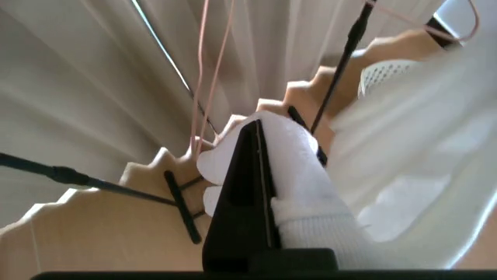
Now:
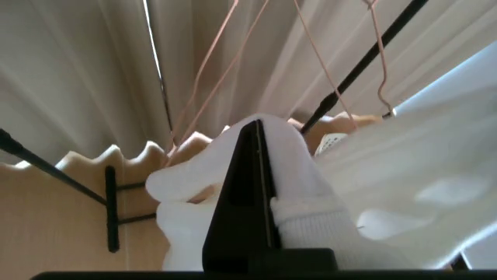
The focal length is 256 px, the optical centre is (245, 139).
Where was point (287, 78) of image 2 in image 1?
[304, 24]
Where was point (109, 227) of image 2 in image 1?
[186, 223]
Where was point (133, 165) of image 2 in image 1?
[185, 161]
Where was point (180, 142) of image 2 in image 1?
[221, 129]
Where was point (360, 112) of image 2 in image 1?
[395, 32]
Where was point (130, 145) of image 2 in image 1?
[176, 144]
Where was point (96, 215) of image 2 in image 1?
[172, 216]
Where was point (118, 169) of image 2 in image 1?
[174, 170]
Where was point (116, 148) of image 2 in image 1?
[164, 150]
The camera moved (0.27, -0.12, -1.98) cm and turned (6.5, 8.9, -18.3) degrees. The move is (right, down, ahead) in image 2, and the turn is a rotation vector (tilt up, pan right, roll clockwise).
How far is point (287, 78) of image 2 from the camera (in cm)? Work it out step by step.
In image 1: (304, 24)
Lens distortion: small
Without the rotation = (304, 24) rotated by (-6.5, -8.9, 18.3) degrees = (289, 76)
Parallax in x = 289 - 287 = 2 px, too small to triangulate
Depth ≈ 113.5 cm
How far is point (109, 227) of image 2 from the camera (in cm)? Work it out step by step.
In image 1: (186, 223)
Lens distortion: small
Without the rotation = (186, 223) rotated by (-6.5, -8.9, 18.3) degrees = (108, 230)
Parallax in y = 230 - 227 = 3 px, too small to triangulate
Depth ≈ 116.5 cm
